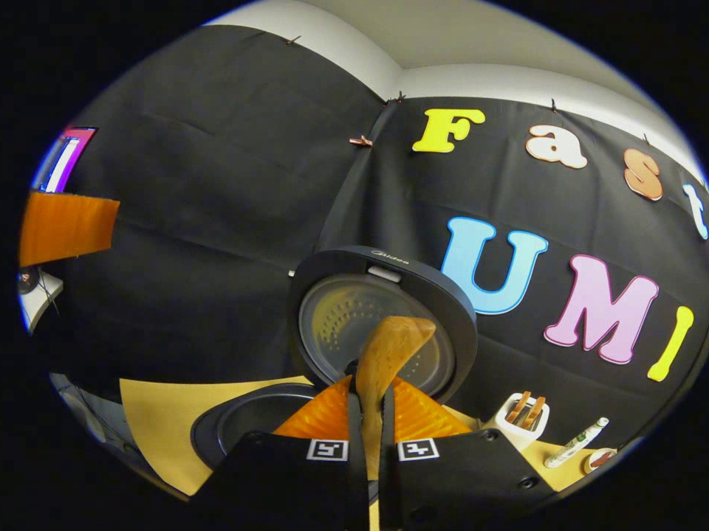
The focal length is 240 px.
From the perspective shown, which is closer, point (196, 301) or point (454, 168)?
point (454, 168)

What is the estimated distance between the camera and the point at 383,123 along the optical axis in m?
0.910

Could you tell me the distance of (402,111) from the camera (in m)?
0.862

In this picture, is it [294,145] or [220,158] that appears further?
[294,145]

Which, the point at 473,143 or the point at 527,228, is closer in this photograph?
the point at 527,228

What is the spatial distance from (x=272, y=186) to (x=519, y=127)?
103.7cm

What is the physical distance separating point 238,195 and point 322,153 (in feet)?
1.285

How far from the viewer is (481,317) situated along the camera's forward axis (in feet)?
1.994

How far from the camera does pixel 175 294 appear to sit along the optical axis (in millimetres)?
772

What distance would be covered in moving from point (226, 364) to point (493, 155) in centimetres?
149.8

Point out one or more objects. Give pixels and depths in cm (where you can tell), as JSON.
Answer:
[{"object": "table", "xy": [154, 413]}, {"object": "raised lid", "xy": [379, 310]}, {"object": "pot", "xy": [243, 422]}, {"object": "small bottle", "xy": [575, 442]}, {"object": "white toaster", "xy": [520, 419], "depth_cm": 29.1}, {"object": "wooden spoon", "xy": [393, 348], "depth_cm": 9.8}]

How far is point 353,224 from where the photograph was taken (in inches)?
33.90

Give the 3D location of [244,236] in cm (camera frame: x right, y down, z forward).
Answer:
(-44.6, -13.4, 86.9)

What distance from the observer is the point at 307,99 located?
81.2 centimetres

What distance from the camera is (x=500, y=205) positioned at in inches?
24.59

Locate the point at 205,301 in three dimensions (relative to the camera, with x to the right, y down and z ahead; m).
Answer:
(-0.634, 0.166, 0.843)

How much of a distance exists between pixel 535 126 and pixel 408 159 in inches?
22.64

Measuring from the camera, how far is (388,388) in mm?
105
